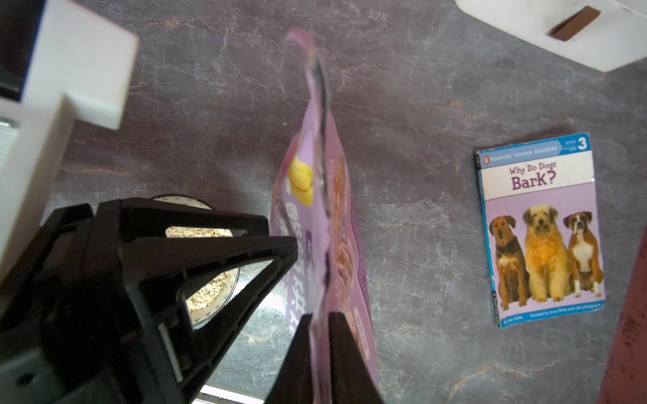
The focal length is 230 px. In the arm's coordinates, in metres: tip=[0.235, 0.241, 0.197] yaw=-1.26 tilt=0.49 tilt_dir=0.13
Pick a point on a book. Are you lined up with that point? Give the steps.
Book: at (539, 227)
Where the gripper would land: (320, 327)
Offset right in the picture ≈ 0.320 m
Offset up in the picture ≈ 0.020 m
Picture right, in the arm's axes = (cos(yaw), sin(yaw)) = (cos(-1.26), sin(-1.26)) = (0.306, -0.952)
Picture up, in the arm's axes = (-sin(yaw), cos(yaw)) = (0.952, 0.306)
Move = offset right × picture right + offset up × picture up = 0.320 × (0.306, -0.952) + 0.020 × (0.952, 0.306) = (0.117, -0.299) m
Target = tip + move = (0.235, 0.241) + (0.117, -0.299) = (0.352, -0.058) m
Length of the move = √(0.117² + (-0.299)²) = 0.321 m
Lined up (within 0.02 m)? 0.321 ≥ 0.02, so no
